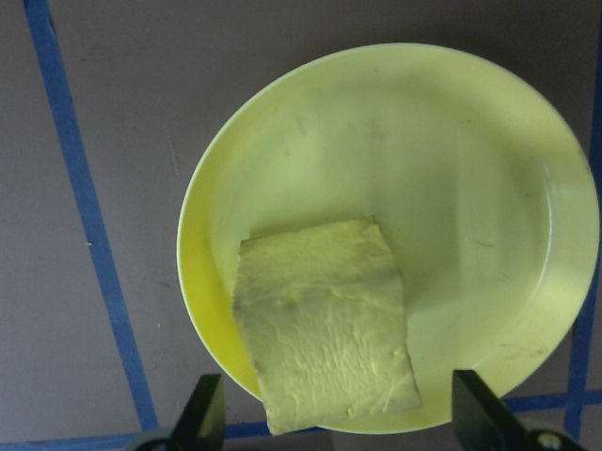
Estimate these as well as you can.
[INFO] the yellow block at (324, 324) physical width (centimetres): 6
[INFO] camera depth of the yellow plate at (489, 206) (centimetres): 20
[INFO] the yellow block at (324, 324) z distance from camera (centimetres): 16
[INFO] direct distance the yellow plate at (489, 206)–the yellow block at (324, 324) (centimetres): 10
